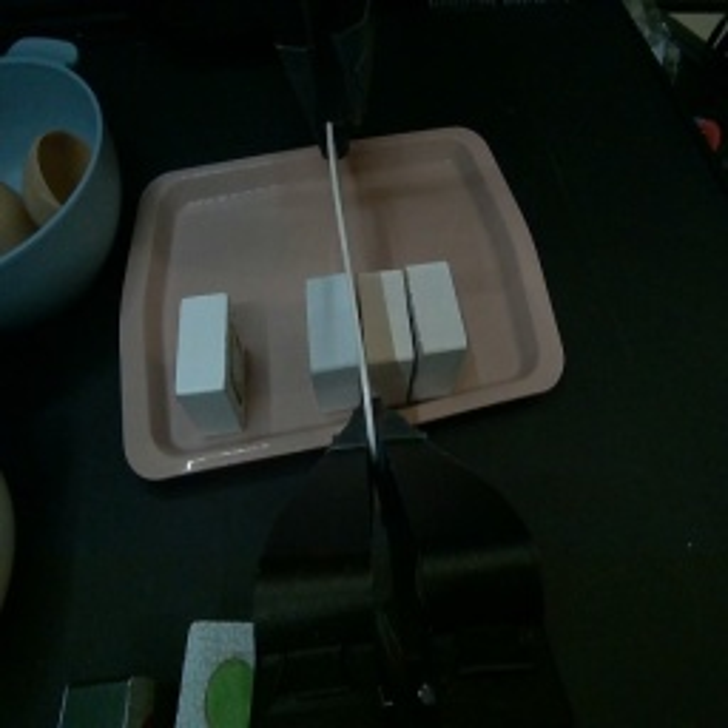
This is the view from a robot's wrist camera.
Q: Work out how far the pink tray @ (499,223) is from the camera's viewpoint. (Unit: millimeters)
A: 254 millimeters
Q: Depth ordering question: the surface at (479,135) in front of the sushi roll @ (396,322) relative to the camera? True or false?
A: false
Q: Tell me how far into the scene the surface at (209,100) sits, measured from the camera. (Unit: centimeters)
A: 30.1 centimeters
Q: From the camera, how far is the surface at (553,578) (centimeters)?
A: 19.2 centimeters
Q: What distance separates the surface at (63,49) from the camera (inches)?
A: 12.3 inches
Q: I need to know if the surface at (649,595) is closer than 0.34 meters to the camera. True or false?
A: true
